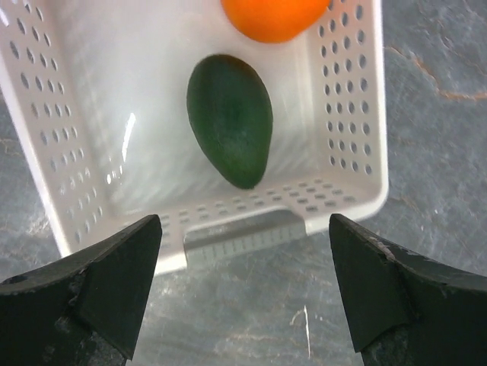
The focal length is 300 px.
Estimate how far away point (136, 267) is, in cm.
11.6
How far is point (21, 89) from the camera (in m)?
0.147
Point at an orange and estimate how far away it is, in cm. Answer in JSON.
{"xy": [274, 14], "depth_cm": 17.9}
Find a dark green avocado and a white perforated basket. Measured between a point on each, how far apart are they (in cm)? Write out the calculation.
Dark green avocado: at (230, 117), depth ≈ 18.9 cm
White perforated basket: at (347, 114), depth ≈ 22.4 cm
Gap in the image plane ≈ 8.7 cm
Depth gap = 22.4 - 18.9 = 3.5 cm
Straight-line distance = sqrt(gap in the image plane^2 + depth gap^2) = sqrt(8.7^2 + 3.5^2) = 9.4 cm
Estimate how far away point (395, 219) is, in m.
0.317
